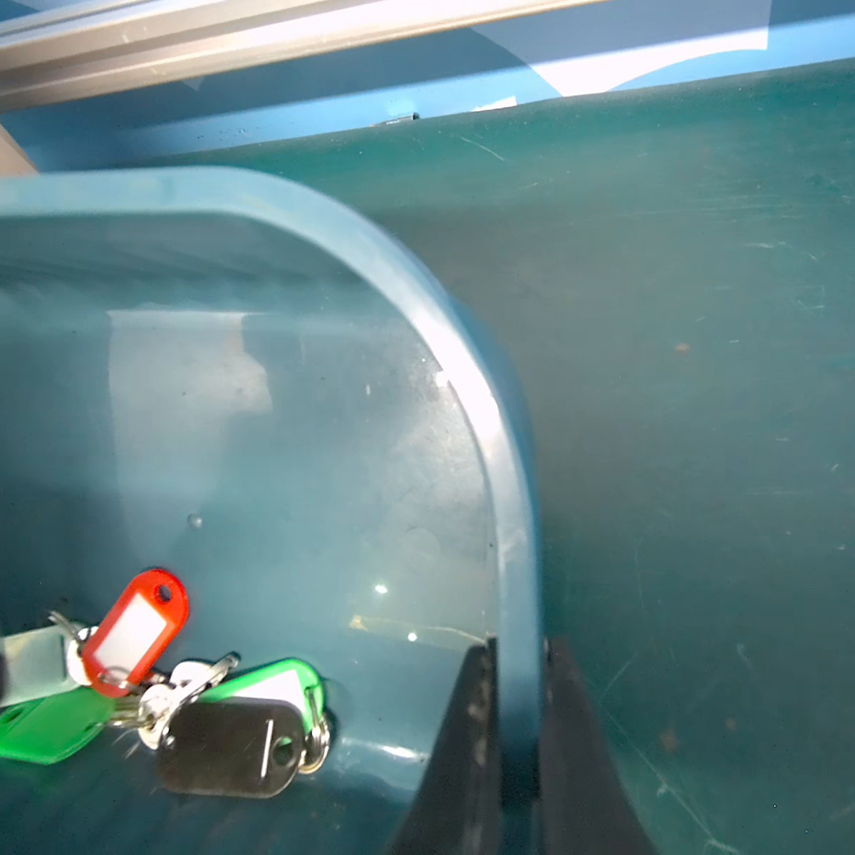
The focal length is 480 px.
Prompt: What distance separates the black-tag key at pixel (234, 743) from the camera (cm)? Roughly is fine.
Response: 14

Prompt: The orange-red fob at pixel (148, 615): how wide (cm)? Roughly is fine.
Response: 2

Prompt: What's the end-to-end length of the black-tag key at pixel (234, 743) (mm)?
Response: 45

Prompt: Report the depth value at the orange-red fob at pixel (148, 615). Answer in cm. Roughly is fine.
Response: 15

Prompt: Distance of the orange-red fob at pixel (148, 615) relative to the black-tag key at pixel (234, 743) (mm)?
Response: 45

